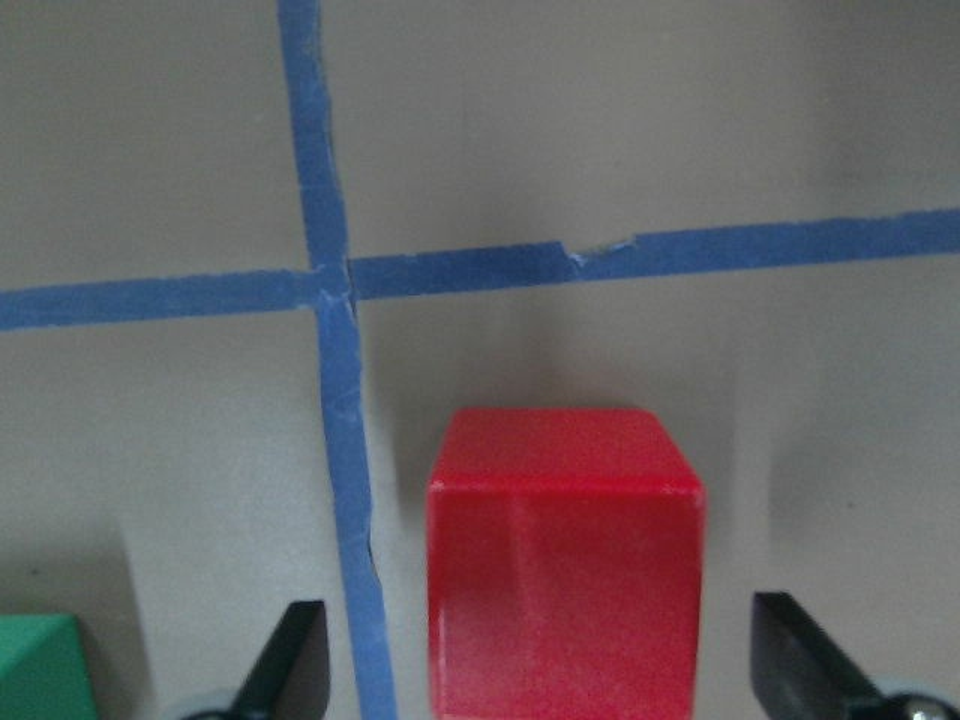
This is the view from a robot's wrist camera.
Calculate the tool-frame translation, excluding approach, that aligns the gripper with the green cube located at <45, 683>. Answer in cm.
12.1 centimeters left; 2.3 centimeters down
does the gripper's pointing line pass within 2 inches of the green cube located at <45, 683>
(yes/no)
No
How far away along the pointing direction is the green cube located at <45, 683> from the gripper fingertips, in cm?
1.1 centimeters
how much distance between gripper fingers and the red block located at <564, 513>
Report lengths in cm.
5.0 centimeters
